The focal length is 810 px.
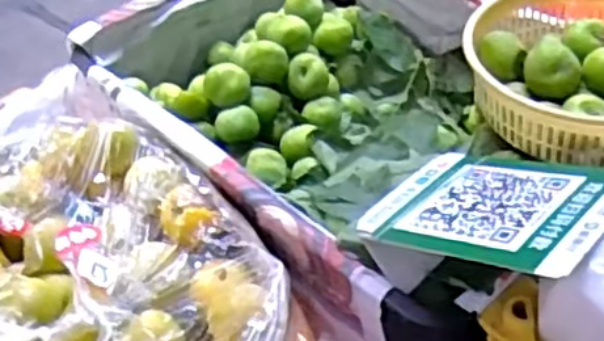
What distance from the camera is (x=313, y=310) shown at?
66.0 centimetres

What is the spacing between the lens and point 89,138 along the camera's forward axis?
68.8 cm

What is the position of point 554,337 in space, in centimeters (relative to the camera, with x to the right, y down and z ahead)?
(15.8, 10.4, 50.5)

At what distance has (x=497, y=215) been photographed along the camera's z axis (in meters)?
0.520

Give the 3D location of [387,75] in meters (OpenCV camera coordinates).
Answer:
(0.093, -0.103, 0.875)

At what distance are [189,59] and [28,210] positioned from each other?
29.3 centimetres

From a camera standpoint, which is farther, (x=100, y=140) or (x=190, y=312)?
(x=100, y=140)

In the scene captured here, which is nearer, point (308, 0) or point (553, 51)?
point (553, 51)

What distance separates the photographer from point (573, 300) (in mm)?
469

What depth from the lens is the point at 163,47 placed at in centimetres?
86.6

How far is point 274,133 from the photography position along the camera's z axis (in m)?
0.789

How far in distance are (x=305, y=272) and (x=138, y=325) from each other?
133 mm

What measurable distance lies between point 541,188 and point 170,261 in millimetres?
281

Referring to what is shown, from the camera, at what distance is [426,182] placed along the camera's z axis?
593 mm

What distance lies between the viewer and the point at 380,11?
937 millimetres

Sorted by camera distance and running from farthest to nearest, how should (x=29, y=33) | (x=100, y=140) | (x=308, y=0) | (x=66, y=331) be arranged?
(x=29, y=33) → (x=308, y=0) → (x=100, y=140) → (x=66, y=331)

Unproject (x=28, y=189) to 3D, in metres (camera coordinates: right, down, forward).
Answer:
(-0.226, 0.016, 0.677)

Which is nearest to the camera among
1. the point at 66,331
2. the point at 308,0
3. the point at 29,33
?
the point at 66,331

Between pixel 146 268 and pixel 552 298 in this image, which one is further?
pixel 146 268

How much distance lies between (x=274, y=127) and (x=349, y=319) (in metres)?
0.241

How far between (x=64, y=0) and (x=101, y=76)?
1181 mm

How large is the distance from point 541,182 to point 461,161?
0.081 metres

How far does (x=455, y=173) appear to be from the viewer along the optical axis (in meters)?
0.592
